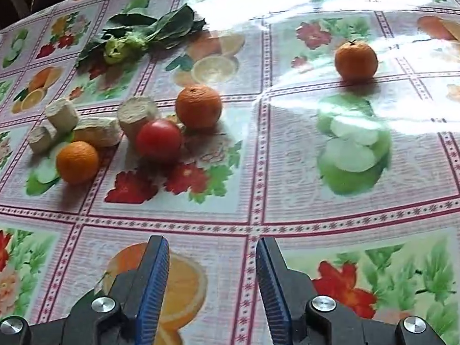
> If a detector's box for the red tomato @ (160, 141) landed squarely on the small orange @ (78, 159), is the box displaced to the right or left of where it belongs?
left
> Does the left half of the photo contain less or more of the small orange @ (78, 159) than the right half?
more
